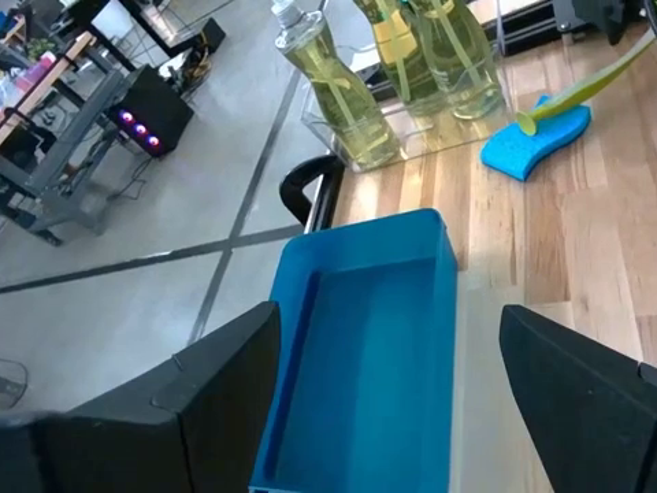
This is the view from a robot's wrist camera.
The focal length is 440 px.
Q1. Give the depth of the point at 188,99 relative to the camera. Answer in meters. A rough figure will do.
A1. About 4.2 m.

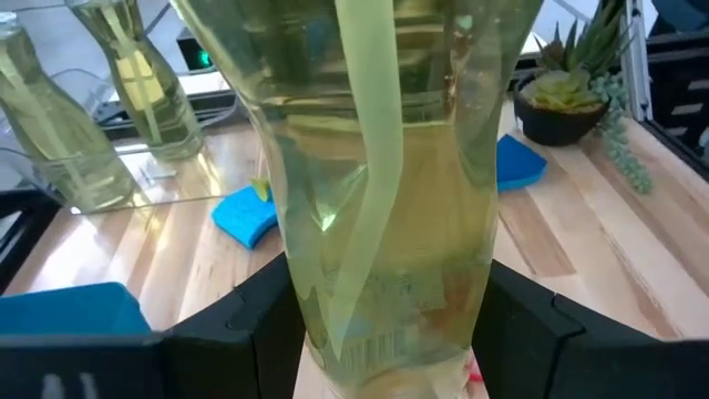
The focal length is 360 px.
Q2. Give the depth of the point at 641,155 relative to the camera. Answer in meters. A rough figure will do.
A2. About 0.4 m.

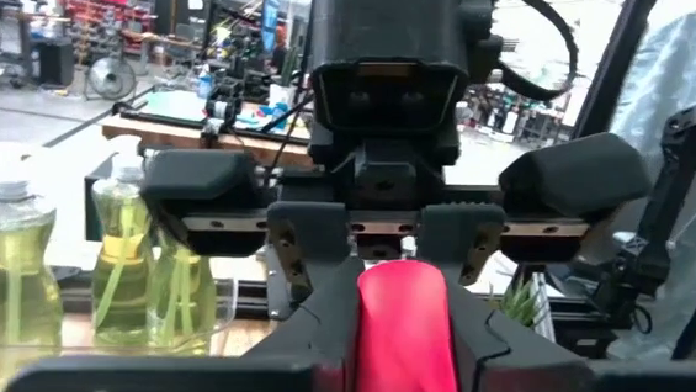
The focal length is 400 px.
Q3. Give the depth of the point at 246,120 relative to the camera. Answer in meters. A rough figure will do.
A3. About 1.7 m.

